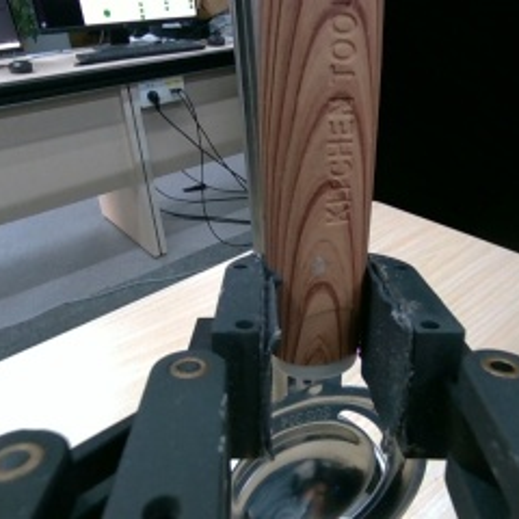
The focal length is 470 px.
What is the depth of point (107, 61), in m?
1.455
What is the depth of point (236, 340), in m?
0.077
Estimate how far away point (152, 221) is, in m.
1.779
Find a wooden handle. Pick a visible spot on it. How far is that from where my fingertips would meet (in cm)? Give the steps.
Where the fingertips would meet: pixel (319, 290), depth ≈ 11.4 cm
Wooden handle: pixel (318, 74), depth ≈ 8.5 cm
Ahead = object depth - fingertip depth = 8.5 - 11.4 = -2.9 cm
Right of the fingertips ≈ -0.2 cm
Down from the fingertips ≈ -4.1 cm
Distance = sqrt(ahead^2 + right^2 + down^2) = sqrt((-2.9)^2 + (-0.2)^2 + (-4.1)^2) = 5.0 cm
